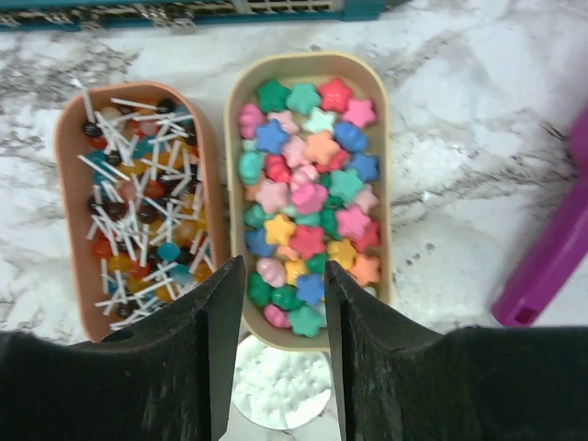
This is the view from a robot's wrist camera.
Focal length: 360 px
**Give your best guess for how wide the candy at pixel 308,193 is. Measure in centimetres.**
2.3 centimetres

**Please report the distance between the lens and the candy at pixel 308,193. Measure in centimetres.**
23.3 centimetres

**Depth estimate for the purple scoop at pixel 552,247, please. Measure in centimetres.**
23.0 centimetres

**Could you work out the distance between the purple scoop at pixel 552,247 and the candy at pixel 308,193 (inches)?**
6.4 inches

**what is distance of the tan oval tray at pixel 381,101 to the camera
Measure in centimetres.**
22.2 centimetres

